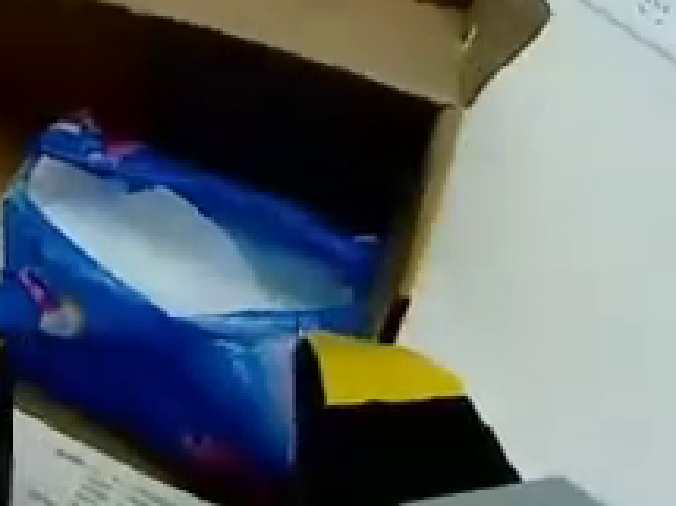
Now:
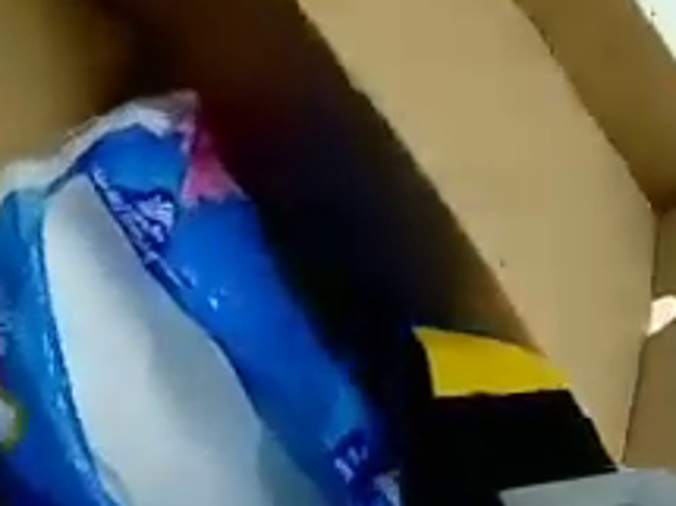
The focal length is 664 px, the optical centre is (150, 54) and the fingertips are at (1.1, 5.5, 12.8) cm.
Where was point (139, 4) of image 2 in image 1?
[24, 104]
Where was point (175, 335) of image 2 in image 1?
[150, 219]
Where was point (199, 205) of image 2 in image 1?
[125, 150]
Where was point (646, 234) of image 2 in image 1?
[452, 22]
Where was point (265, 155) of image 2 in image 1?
[146, 114]
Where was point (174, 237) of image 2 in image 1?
[119, 165]
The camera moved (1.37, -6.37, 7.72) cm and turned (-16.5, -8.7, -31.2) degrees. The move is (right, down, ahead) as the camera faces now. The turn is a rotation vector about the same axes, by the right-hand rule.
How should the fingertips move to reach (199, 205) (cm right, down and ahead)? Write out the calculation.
In image 1: (125, 150)
Lens distortion: small
Corrected for the turn = (125, 150) rotated by (16.5, 8.7, 31.2) degrees = (227, -33)
Shift in y = -33 - 205 = -238 px
Pixels from centre = -33 - 54 = -87 px
Depth = (focal length · move down - pixels from centre · move ahead) / shift = (664 · (-6.37) - (-87) · 7.72) / (-238) = (-4229.68 - (-671.64)) / (-238) = -3558.04 / (-238) = 14.9 cm
Right of the camera = (x - centre x) · depth / focal length = (199 - 150) · 14.9 / 664 = 1.1 cm
Down from the camera = (y - centre y) · depth / focal length = (205 - 54) · 14.9 / 664 = 3.4 cm
Offset = (right, down, depth) - fingertips = (1.1, 3.4, 14.9) - (1.1, 5.5, 12.8) = (0.0, -2.1, 2.1) cm
Is that point where the fingertips would close? no
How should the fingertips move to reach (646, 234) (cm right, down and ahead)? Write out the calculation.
In image 1: (452, 22)
Lens distortion: too large to triangulate
Depth by eye ≈ 17.0 cm
Right of the camera ≈ 16.6 cm
Down from the camera ≈ 6.0 cm
Offset = (right, down, depth) - fingertips = (16.6, 6.0, 17.0) - (1.1, 5.5, 12.8) = (15.5, 0.5, 4.2) cm
Is that point where the fingertips would close? no
